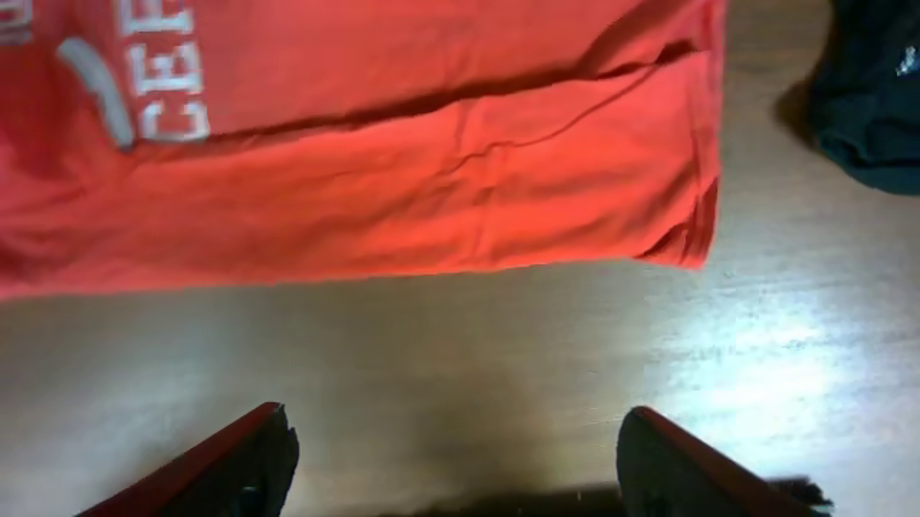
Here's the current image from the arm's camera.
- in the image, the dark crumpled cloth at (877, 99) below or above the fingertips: Above
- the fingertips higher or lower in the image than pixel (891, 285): Lower
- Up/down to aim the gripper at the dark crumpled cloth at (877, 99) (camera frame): Up
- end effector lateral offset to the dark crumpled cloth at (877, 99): Right by 25.6 cm
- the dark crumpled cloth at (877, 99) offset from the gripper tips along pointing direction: 22.7 cm
